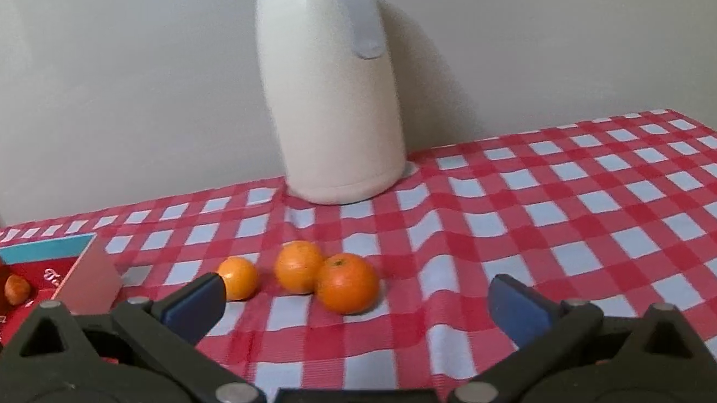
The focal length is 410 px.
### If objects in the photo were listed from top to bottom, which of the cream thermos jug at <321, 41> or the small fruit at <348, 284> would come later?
the small fruit

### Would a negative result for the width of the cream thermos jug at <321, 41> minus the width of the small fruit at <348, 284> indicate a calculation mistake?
yes

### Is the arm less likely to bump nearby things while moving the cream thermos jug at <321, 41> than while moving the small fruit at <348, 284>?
no

